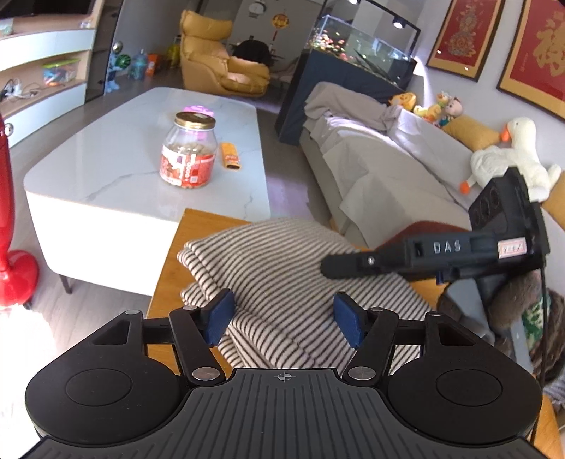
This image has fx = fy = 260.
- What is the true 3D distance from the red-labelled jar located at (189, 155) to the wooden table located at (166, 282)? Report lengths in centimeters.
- 34.8 centimeters
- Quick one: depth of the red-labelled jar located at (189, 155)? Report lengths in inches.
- 19.1 inches
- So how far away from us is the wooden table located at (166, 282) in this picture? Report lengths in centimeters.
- 20.9 centimeters
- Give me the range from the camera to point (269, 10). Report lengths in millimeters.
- 4061 millimeters
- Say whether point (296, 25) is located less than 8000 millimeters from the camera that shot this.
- Yep
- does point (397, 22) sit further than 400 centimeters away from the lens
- Nope
